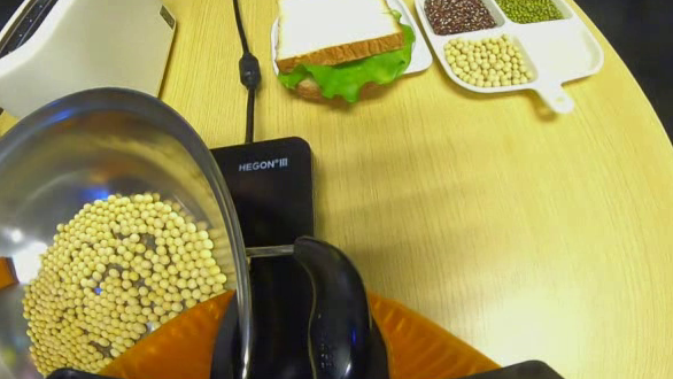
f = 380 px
<question>dist the sandwich plate at (345, 39) to the point at (163, 337), in m? Digits only.</question>
<answer>0.247</answer>
<question>What's the range from the camera to the cooktop at (272, 183), in m? Digits only.</question>
<answer>0.227</answer>
<question>Of the sandwich plate at (345, 39) and the point at (230, 15), which lies nearer to the camera?</question>
<answer>sandwich plate at (345, 39)</answer>
<question>Camera-to-point at (365, 256) range, in m? Digits only.</question>
<answer>0.241</answer>
